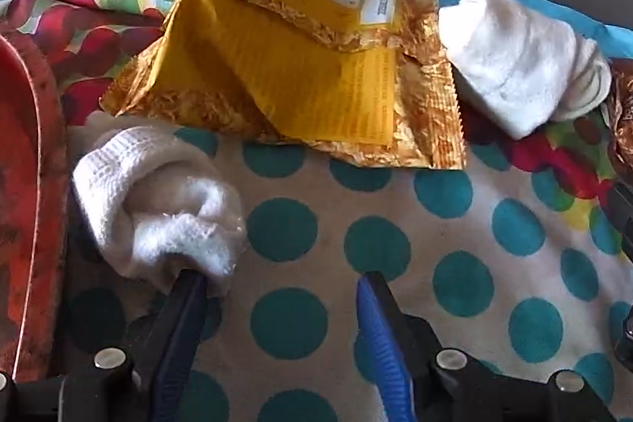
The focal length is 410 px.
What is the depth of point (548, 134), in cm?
16.8
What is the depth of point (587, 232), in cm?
13.9
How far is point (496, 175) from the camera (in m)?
0.155
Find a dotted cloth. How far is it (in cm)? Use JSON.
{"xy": [421, 244], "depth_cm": 14.0}
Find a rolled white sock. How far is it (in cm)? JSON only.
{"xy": [159, 216], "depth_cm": 10.8}
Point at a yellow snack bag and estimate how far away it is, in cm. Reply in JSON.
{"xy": [300, 62], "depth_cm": 15.7}
